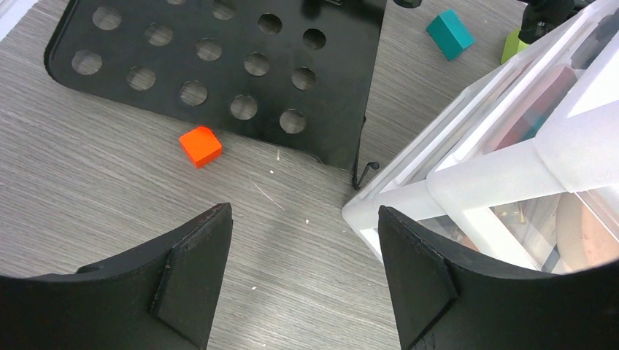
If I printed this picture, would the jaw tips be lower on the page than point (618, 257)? no
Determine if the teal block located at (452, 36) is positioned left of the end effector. no
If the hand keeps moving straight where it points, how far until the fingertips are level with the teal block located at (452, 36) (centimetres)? roughly 27.3 centimetres
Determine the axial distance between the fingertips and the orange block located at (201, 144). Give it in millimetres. roughly 101 millimetres
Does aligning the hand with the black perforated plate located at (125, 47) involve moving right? no
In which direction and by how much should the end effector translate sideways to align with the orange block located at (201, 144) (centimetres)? left by 8.5 centimetres
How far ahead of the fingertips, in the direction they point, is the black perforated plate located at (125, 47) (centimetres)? roughly 16.8 centimetres
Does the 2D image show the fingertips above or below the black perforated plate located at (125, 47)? below
